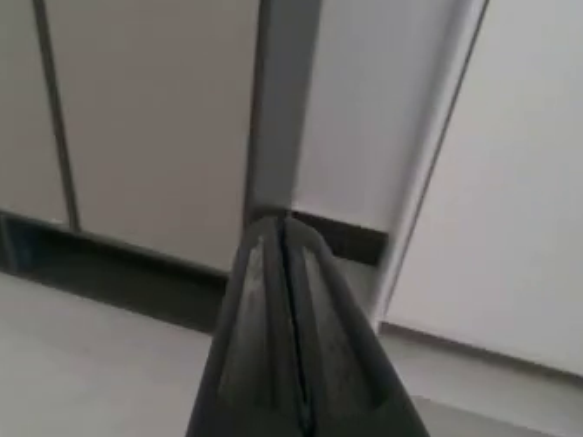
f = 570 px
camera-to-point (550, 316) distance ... 51.6 cm
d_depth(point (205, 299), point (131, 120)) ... 15.1 cm
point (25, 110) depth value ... 50.2 cm
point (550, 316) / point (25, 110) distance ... 50.9 cm
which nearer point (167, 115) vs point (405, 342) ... Point (167, 115)
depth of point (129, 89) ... 46.3 cm
